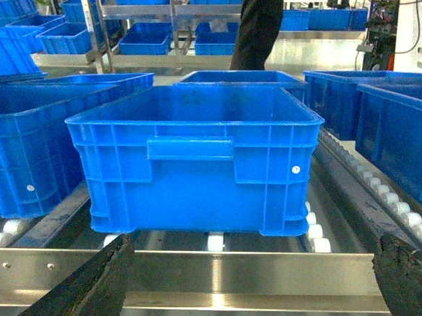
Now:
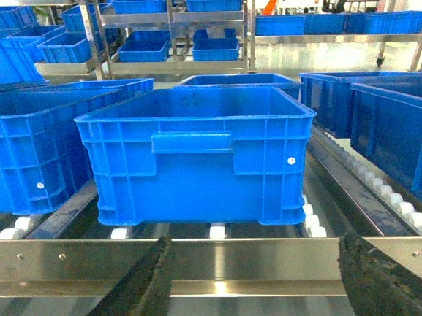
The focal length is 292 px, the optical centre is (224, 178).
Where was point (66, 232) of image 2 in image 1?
[56, 239]
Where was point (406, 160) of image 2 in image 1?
[414, 168]
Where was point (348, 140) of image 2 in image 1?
[353, 142]
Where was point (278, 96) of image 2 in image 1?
[282, 97]
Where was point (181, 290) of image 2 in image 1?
[175, 302]
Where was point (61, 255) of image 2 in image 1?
[49, 265]
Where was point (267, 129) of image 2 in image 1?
[271, 136]
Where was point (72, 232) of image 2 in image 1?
[62, 238]
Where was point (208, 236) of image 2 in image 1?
[205, 247]
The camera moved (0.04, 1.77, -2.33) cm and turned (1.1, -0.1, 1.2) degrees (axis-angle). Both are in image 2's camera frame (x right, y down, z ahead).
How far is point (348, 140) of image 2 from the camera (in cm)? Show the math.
Match in image 1: (353, 142)
Lens distortion: small
Corrected for the turn = (353, 142) rotated by (-1.1, 0.1, -1.2) degrees = (353, 145)
Parallax in x = 353 - 348 = 5 px, too small to triangulate
Depth: about 89.2 cm
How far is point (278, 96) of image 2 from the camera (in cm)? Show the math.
Match in image 1: (282, 97)
Lens distortion: small
Corrected for the turn = (282, 97) rotated by (-1.1, 0.1, -1.2) degrees = (281, 102)
Parallax in y = 102 - 96 = 6 px, too small to triangulate
Depth: about 63.9 cm
